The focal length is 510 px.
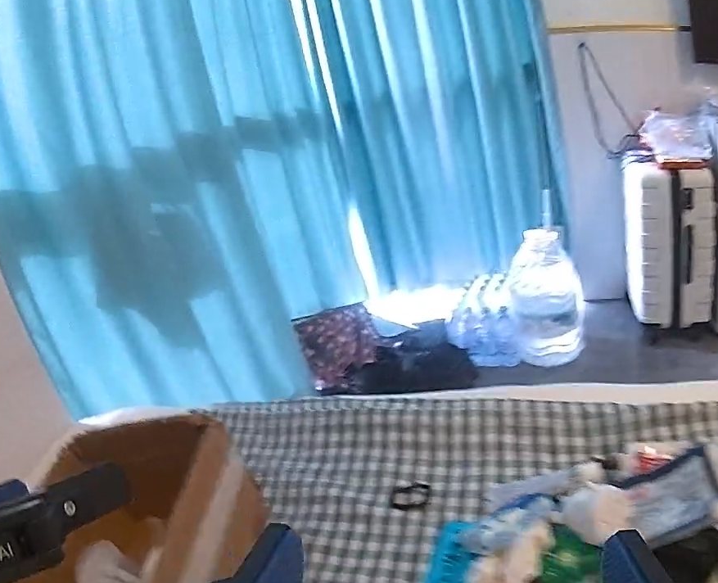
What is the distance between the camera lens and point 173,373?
1.145m

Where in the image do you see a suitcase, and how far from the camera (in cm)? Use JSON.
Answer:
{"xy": [668, 244], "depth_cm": 142.1}

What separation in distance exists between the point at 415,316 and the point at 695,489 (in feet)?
5.949

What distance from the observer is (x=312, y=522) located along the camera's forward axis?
0.477 m

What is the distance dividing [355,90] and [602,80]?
3.216ft

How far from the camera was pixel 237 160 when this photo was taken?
1.439 m

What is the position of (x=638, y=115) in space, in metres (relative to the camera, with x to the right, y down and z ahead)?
(1.006, -0.729, 1.626)

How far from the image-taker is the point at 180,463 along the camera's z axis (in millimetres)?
486

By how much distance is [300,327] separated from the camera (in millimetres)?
1819

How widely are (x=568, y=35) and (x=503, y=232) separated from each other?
0.886 meters

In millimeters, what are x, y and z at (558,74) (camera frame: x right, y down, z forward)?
(702, -866, 1693)

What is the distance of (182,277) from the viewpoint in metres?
1.191

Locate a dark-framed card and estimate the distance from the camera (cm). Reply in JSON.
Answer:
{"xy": [668, 490], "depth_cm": 32.0}

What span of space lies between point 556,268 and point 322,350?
0.853 meters

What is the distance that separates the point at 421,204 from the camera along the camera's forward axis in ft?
7.092

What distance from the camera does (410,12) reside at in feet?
6.049

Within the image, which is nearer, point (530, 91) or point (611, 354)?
point (611, 354)

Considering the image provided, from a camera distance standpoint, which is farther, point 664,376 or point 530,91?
point 530,91

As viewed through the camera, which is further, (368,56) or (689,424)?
(368,56)

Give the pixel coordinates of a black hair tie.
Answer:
(412, 498)
